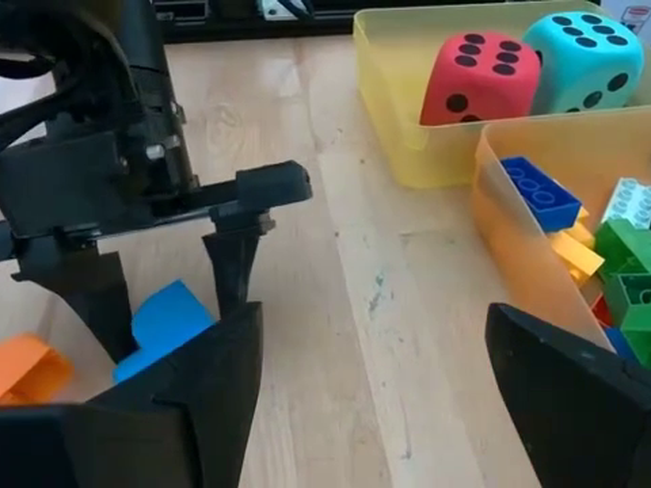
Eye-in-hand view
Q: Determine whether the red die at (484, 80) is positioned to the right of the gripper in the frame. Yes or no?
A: Yes
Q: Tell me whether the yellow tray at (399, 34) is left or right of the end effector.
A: Right
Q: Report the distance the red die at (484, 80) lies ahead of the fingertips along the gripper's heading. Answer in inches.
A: 9.7in
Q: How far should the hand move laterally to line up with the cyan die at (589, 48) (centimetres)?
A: Right by 18.8cm
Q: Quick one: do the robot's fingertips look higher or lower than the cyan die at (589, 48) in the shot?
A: Lower
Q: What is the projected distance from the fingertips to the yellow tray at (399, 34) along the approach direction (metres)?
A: 0.376m
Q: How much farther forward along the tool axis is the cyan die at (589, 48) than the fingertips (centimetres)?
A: 28.4cm
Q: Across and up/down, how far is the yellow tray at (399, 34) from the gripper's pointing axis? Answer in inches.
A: Right by 1.9in and up by 3.9in
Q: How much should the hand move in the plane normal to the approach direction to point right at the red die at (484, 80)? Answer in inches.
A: Right by 3.8in and up by 2.2in
